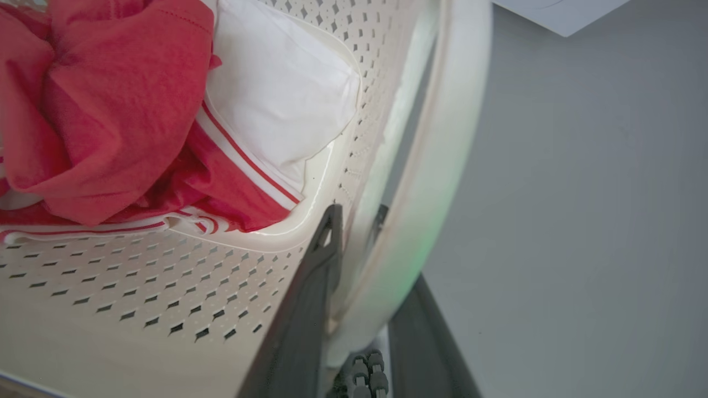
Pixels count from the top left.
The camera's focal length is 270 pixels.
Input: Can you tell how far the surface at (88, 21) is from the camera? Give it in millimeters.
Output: 179 mm.
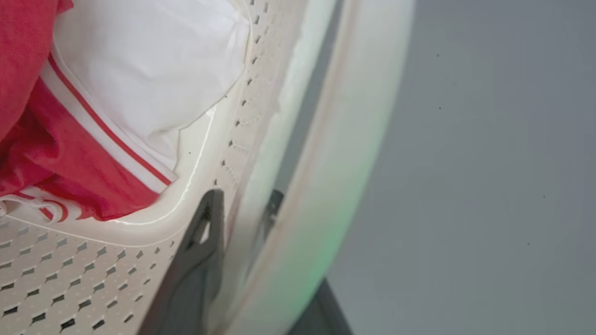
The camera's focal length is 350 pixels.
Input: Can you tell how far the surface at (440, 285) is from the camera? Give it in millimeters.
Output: 432 mm.
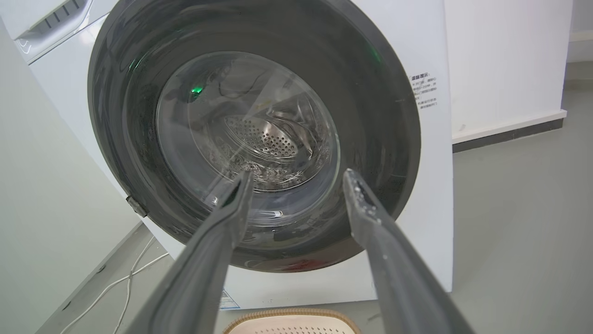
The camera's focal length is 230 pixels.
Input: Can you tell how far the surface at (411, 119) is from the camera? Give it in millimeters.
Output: 259 mm.
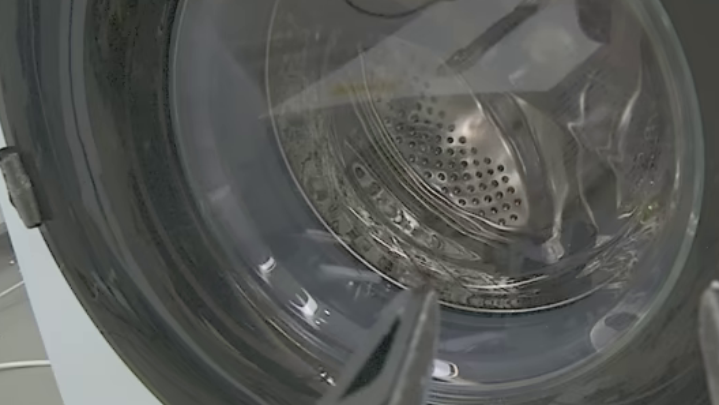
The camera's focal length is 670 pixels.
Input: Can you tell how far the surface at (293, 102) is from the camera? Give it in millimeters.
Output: 439 mm.
